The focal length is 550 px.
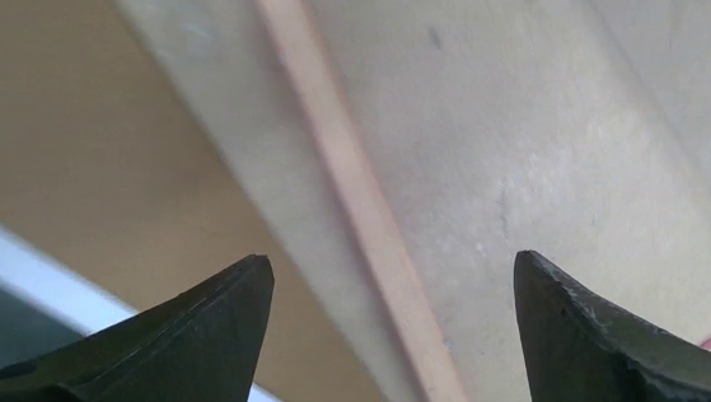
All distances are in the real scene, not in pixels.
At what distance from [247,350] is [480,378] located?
19.8 cm

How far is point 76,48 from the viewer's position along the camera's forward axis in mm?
220

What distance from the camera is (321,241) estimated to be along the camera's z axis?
0.26 metres

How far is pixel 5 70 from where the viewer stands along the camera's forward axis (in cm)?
21.6

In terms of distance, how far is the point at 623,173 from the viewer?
29.6 cm

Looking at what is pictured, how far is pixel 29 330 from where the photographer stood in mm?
234

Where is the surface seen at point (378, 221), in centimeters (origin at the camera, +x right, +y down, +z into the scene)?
(1.2, 1.0, 26.5)

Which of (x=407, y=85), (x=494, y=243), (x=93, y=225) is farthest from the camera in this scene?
(x=494, y=243)

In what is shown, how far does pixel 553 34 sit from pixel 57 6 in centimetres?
22.2

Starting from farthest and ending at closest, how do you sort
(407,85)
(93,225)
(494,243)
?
1. (494,243)
2. (407,85)
3. (93,225)

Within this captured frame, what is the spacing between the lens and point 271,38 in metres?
0.24

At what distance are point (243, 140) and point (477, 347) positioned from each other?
0.16 meters

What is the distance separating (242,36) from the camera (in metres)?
0.23

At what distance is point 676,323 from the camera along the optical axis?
0.33 m

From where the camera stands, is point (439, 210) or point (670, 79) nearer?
point (439, 210)

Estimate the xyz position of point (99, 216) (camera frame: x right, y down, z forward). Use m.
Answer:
(-0.101, 0.006, 0.232)

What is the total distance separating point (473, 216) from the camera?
27.7 cm

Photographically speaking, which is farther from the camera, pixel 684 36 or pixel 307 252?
pixel 684 36

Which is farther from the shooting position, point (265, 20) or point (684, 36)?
point (684, 36)

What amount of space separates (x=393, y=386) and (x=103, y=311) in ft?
0.45

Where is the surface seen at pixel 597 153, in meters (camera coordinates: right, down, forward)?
(0.134, -0.026, 0.289)

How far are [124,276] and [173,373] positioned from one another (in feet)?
0.52

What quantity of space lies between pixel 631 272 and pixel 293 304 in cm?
19.8
